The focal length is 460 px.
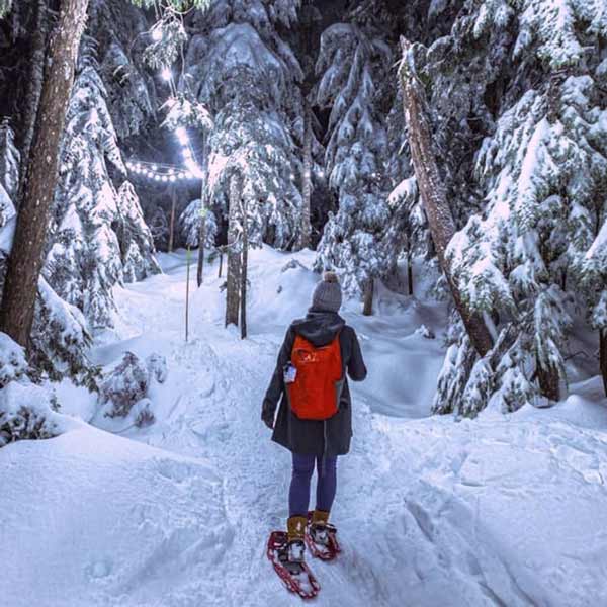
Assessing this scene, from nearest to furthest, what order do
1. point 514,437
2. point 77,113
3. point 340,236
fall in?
1. point 514,437
2. point 77,113
3. point 340,236

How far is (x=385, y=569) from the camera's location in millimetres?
3410

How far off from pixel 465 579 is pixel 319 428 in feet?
4.66

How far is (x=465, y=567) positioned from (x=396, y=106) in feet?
30.1

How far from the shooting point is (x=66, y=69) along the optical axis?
506cm

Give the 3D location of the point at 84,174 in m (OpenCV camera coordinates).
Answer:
(-5.41, -3.19, 11.30)

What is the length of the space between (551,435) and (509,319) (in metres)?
3.83

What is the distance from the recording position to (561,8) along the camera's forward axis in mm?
5469

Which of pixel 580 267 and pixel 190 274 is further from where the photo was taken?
pixel 190 274

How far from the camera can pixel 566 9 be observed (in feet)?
17.9

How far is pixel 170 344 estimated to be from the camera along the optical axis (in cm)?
1087

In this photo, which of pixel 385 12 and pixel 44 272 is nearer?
pixel 44 272

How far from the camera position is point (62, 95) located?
5.04 metres

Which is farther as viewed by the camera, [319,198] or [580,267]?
[319,198]

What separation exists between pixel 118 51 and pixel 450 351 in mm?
11109

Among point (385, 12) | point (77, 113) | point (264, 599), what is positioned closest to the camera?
point (264, 599)

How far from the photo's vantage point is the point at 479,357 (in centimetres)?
729

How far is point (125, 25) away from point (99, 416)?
1080 cm

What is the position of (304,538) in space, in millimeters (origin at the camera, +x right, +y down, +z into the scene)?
(4, 1739, 3379)

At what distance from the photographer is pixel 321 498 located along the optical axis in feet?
11.9

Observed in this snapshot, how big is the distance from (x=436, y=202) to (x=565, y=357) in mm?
3250

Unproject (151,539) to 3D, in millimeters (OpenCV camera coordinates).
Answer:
(-1018, 1580, 3057)

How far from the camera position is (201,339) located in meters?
12.2
